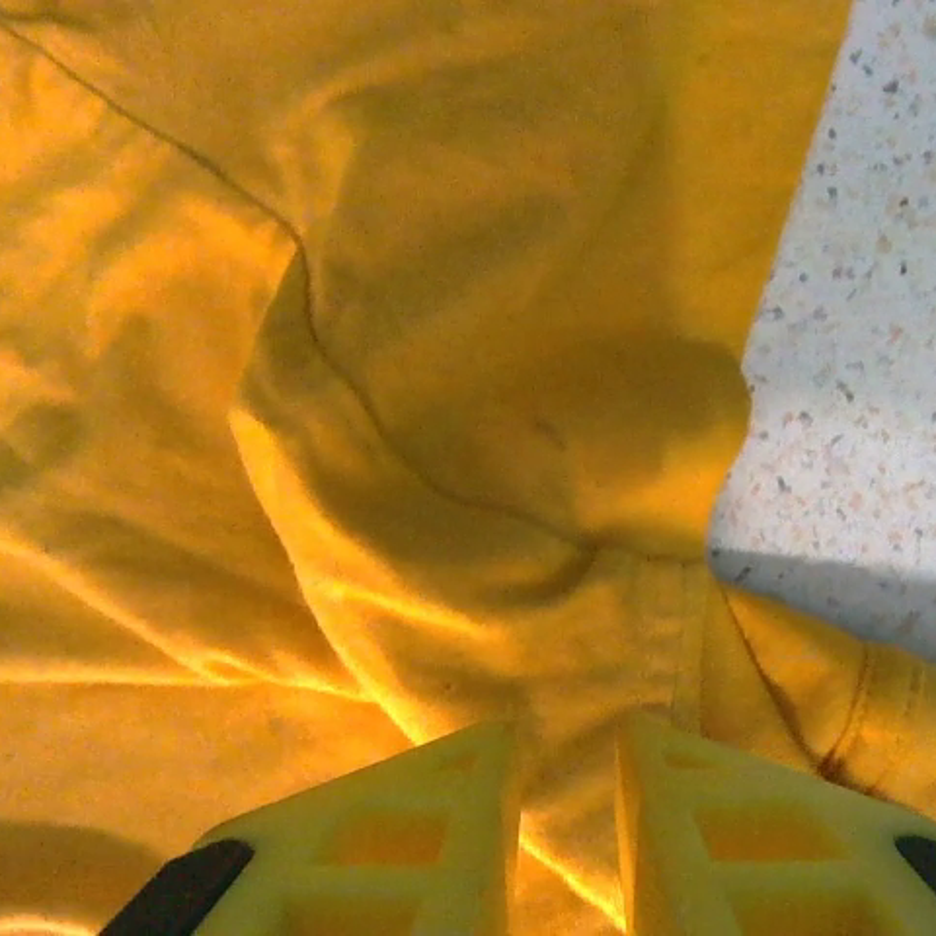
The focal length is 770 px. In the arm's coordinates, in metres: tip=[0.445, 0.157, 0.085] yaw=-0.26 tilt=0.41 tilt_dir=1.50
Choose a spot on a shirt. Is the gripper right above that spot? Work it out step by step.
Shirt: pixel (416, 293)
Where the gripper would land: (584, 660)
Offset right in the image ≈ -0.031 m
Offset up in the image ≈ 0.066 m
Image right, in the arm's axes = (cos(yaw), sin(yaw)) = (cos(-0.26), sin(-0.26)) = (0.966, -0.257)
Image up, in the arm's axes = (-sin(yaw), cos(yaw)) = (0.257, 0.966)
Move = offset right * image right + offset up * image up = -0.031 * (0.966, -0.257) + 0.066 * (0.257, 0.966) = (-0.013, 0.072) m
Goal = tip + move = (0.445, 0.157) + (-0.013, 0.072) = (0.432, 0.229) m
Distance to move = sqrt((-0.013)^2 + 0.072^2) = 0.073 m
Lined up (within 0.02 m)? 0.073 >= 0.02, so no
